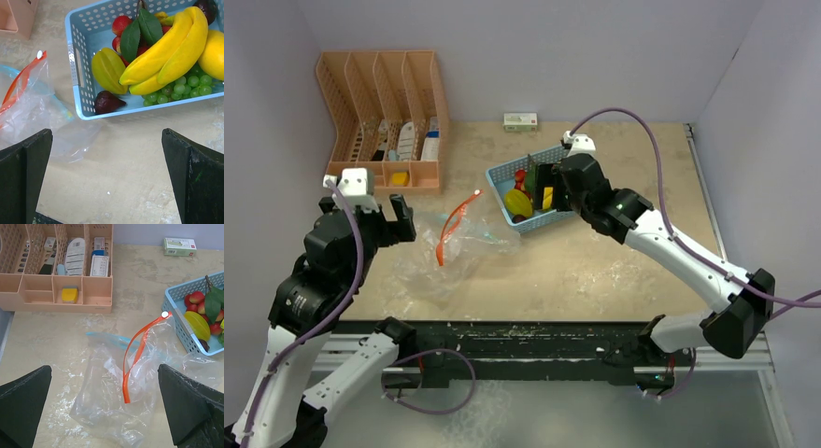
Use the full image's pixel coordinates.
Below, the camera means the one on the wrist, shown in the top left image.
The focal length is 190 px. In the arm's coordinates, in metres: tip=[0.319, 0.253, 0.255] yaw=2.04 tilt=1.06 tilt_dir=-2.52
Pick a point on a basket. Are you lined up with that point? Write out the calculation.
Basket: pixel (72, 68)
Where the gripper would land if lowered straight down: (138, 137)
Gap right in the picture ~ -0.104 m
Gap up in the picture ~ 0.121 m
Picture right, in the arm's axes = (cos(yaw), sin(yaw)) = (cos(2.04), sin(2.04)) = (-0.452, 0.892)
Picture up, in the arm's axes = (-sin(yaw), cos(yaw)) = (-0.892, -0.452)
Move = gap right * picture right + gap up * picture up = -0.104 * (-0.452, 0.892) + 0.121 * (-0.892, -0.452) = (-0.061, -0.147) m
New position = tip + move = (0.319, 0.253) + (-0.061, -0.147) = (0.258, 0.106) m
Length of the move = sqrt((-0.061)**2 + (-0.147)**2) = 0.159 m
Lined up (within 0.02 m)? 0.159 >= 0.02, so no
